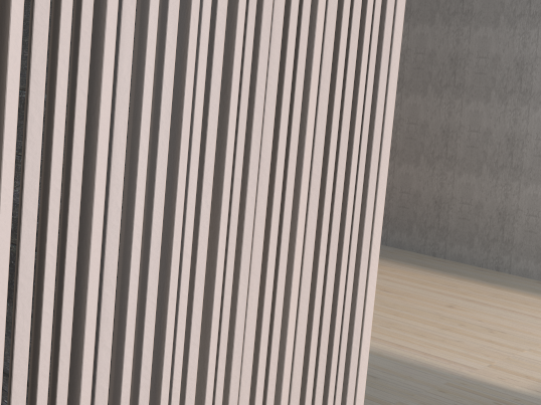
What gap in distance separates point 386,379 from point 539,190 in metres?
2.61

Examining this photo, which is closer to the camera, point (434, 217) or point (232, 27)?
point (232, 27)

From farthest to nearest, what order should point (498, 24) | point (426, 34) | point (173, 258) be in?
point (426, 34)
point (498, 24)
point (173, 258)

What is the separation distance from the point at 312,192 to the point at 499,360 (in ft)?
9.32

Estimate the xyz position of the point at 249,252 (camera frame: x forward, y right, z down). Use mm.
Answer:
(1253, -28, 70)

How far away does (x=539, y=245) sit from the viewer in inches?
225

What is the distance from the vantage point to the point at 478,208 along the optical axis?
5.99 metres

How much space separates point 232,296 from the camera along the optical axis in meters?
1.27

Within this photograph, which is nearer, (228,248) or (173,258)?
(173,258)

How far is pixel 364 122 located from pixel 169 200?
0.40 metres

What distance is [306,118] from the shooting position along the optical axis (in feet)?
4.29

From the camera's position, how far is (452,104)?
6089 mm

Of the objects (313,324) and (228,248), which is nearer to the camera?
(228,248)

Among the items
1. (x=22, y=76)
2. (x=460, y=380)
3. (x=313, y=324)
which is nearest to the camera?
(x=313, y=324)

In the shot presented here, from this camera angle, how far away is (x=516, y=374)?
3741mm

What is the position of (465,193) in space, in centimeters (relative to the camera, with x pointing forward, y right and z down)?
(605, 134, -6)

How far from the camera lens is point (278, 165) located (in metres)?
1.27

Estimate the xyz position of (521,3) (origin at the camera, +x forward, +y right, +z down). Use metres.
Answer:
(5.71, 1.64, -1.30)

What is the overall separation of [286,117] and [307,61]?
3.9 inches

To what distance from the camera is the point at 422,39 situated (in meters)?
6.22

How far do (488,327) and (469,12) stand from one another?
2.45m

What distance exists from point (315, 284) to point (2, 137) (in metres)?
0.60

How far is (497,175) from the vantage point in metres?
5.88
